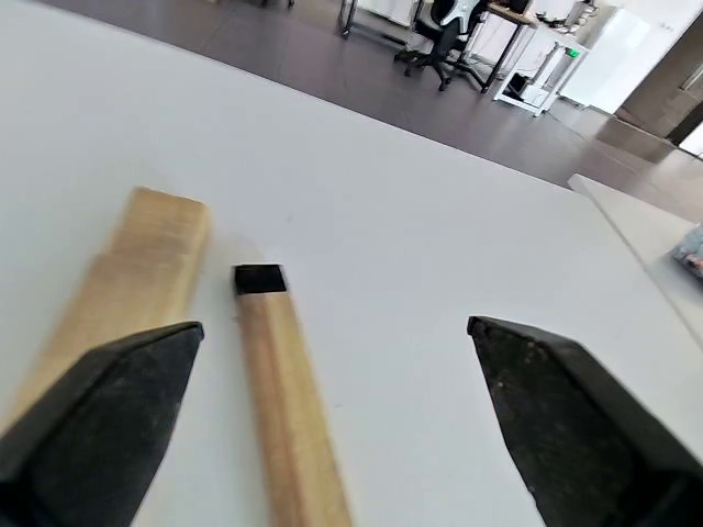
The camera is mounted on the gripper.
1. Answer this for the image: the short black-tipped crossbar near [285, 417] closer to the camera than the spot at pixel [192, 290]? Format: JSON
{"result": true}
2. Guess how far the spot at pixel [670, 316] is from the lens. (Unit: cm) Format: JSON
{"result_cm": 31.3}
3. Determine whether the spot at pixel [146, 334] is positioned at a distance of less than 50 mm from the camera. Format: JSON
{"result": false}
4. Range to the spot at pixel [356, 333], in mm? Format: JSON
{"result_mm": 186}
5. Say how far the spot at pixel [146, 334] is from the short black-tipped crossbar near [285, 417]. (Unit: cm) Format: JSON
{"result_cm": 7.1}
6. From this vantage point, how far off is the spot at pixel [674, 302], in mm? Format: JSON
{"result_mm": 331}
